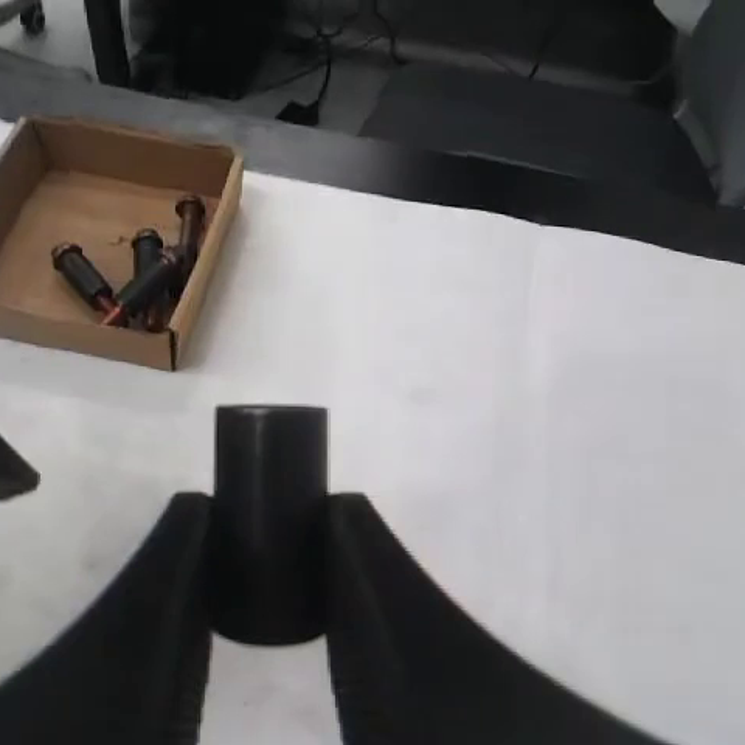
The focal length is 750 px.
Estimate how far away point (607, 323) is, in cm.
47.4
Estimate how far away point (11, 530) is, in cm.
39.0
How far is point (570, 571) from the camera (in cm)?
38.1
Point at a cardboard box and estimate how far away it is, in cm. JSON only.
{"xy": [53, 325], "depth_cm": 43.3}
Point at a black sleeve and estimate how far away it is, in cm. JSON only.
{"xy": [269, 450], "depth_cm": 11.0}
